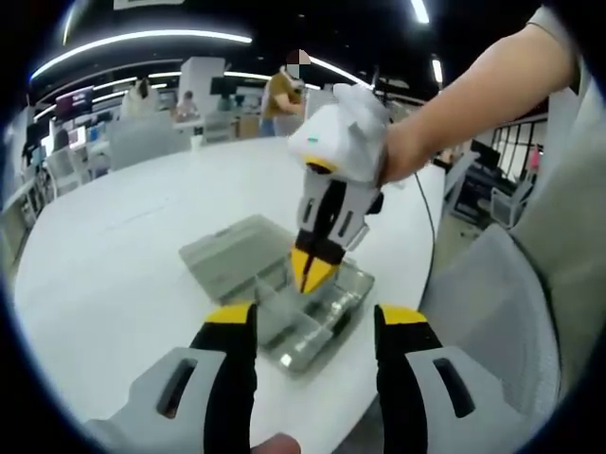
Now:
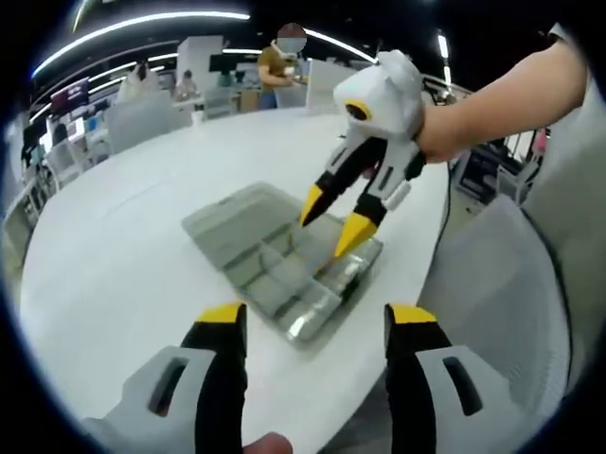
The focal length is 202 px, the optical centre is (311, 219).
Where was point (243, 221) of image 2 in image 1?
[239, 254]
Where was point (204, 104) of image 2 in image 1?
[204, 127]
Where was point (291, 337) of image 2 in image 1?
[284, 367]
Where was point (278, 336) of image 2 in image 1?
[272, 365]
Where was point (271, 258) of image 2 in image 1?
[265, 292]
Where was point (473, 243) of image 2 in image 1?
[465, 273]
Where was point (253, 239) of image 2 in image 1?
[248, 273]
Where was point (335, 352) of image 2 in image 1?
[327, 381]
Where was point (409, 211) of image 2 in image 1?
[402, 243]
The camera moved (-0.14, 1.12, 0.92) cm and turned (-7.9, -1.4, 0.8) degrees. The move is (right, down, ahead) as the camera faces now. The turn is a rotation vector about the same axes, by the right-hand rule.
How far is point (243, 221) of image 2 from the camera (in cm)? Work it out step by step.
Same point in image 1: (239, 254)
Lens distortion: small
Corrected for the turn = (239, 254) rotated by (7.9, 1.4, -0.8) degrees = (246, 227)
Parallax in y = 227 - 221 = 6 px, too small to triangulate
Estimated depth ≈ 28.6 cm
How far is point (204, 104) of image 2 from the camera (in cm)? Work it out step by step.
Same point in image 1: (204, 127)
Lens distortion: too large to triangulate
Estimated depth ≈ 221.0 cm
